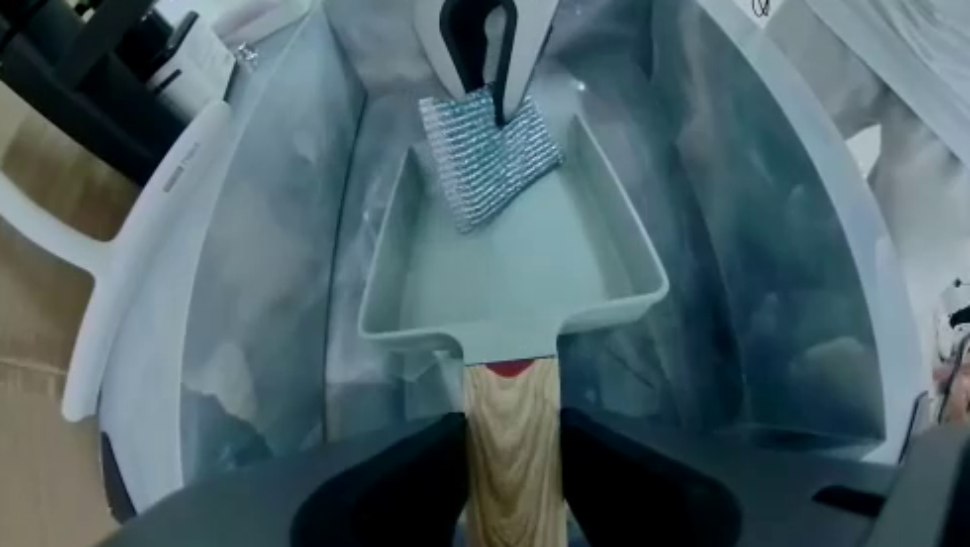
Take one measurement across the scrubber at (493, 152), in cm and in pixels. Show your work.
Actual size ≈ 7.8 cm
Edges: (474, 92), (510, 201)
Size in the image = √((510 − 474)² + (201 − 92)²) = 115 px
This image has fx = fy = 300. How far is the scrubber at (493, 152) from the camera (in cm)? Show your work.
Distance = focal length × actual size ÷ size in the image = 300 × 7.8 ÷ 115 = 20.3 cm
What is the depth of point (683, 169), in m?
0.249
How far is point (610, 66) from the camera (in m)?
0.304
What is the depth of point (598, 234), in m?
0.171
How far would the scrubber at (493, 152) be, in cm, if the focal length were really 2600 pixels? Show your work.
Distance = focal length × actual size ÷ size in the image = 2600 × 7.8 ÷ 115 = 176.3 cm
